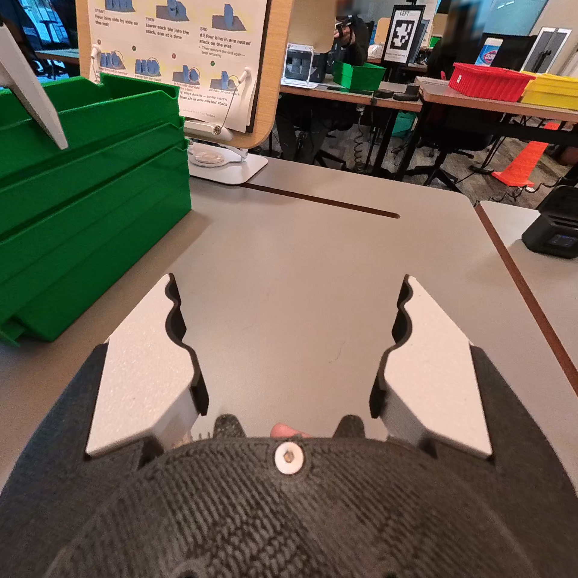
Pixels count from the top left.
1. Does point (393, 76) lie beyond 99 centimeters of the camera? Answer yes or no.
Yes
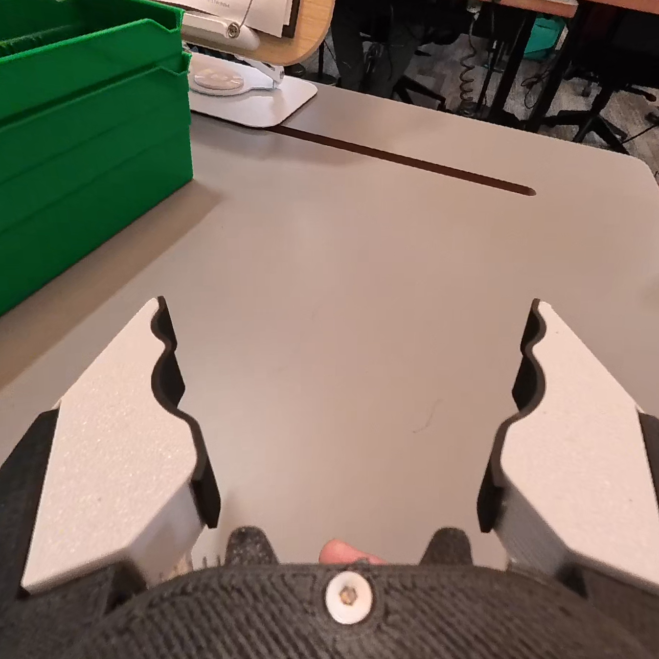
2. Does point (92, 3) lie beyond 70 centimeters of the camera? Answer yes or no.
No
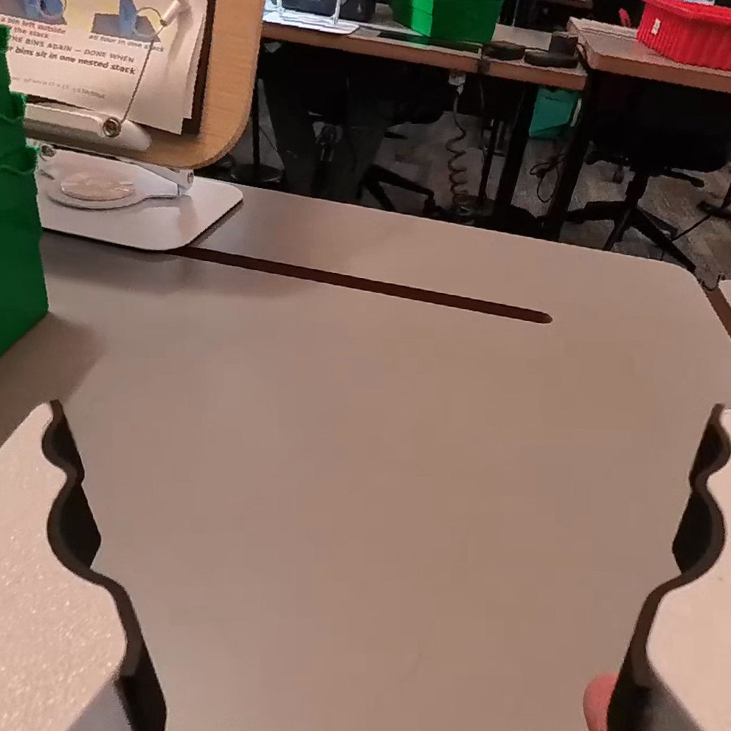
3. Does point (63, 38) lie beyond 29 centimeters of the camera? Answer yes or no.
Yes
